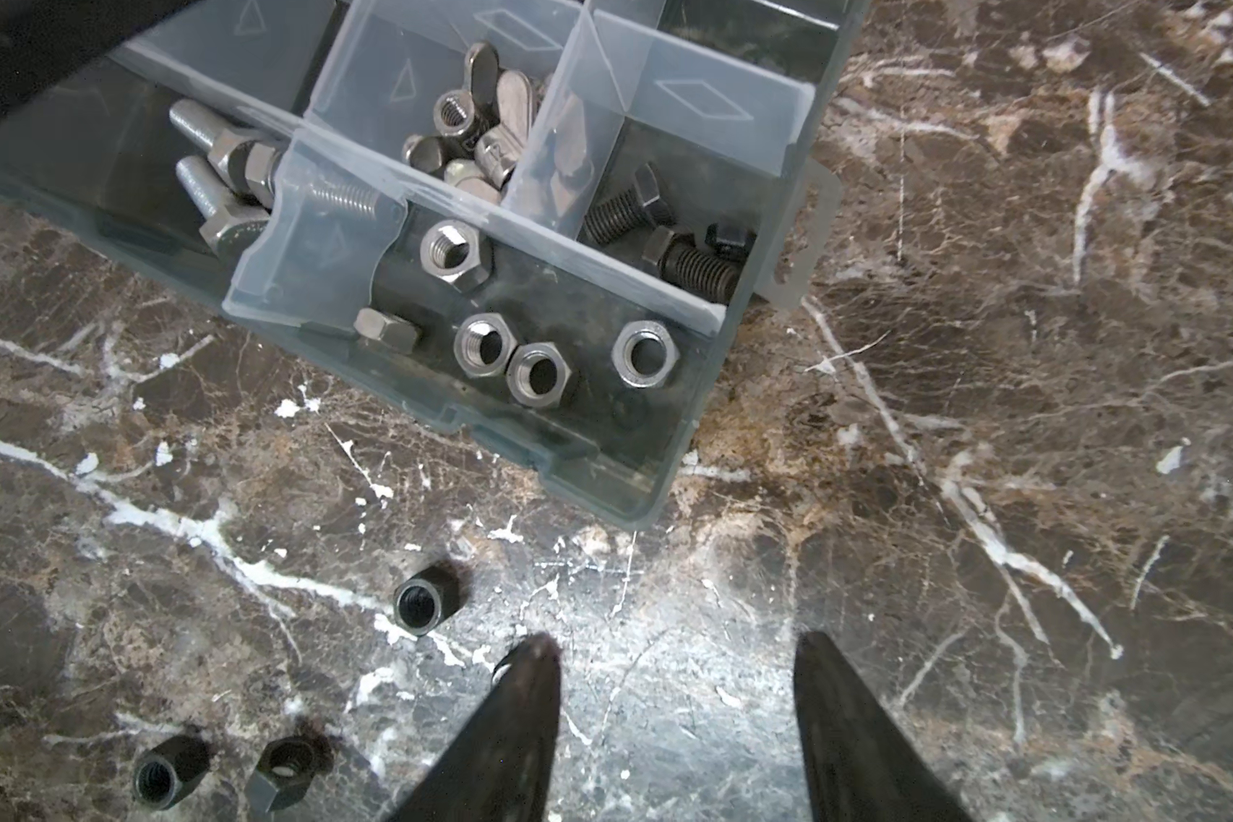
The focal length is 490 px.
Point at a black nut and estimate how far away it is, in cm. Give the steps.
Pixel: (286, 769)
Edges: (256, 763), (307, 789)
Apparent size = sqrt((307 - 256)^2 + (789 - 763)^2) = 57 px
Actual size ≈ 2.1 cm
Depth = focal length * actual size / apparent size = 490 * 2.1 / 57 = 18.1 cm
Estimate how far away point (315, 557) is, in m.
0.207
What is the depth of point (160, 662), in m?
0.212
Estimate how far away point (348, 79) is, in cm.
16.1
